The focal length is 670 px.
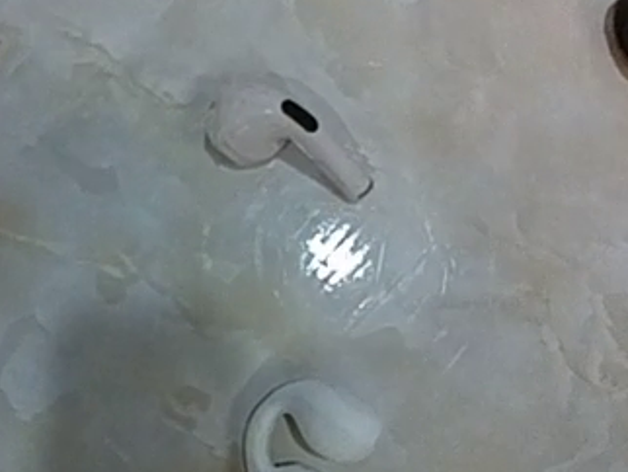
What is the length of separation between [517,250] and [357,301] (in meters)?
0.036

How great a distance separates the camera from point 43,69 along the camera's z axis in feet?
0.424

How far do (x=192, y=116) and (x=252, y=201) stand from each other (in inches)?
0.84

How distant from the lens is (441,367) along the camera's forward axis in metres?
0.129

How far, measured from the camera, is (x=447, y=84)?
138 mm

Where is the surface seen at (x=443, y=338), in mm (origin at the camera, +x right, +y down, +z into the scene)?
(26, 20, 130)

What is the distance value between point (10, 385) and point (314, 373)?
0.060m

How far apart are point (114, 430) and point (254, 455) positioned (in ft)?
0.091

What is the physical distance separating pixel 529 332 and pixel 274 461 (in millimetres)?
58

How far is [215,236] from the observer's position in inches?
5.04

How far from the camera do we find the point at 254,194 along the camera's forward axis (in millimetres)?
130

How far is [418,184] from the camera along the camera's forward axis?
0.439 feet

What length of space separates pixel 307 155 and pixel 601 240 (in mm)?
66

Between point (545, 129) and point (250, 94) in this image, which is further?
point (545, 129)

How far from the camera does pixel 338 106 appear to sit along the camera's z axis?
5.29 inches

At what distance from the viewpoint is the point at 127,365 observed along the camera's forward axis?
123 mm

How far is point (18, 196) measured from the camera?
0.410 ft

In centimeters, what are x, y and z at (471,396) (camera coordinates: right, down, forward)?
(3.2, 3.2, 12.9)

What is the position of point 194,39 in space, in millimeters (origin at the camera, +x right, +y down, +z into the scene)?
(-24, -41, 133)
